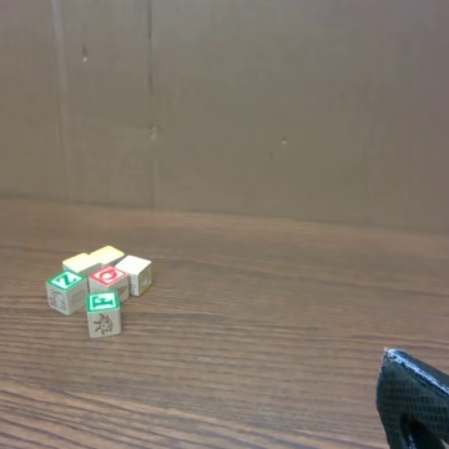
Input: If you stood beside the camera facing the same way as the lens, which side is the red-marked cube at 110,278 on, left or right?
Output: left
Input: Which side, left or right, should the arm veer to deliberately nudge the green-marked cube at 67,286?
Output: left
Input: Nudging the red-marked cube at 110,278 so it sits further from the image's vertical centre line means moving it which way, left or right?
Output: left
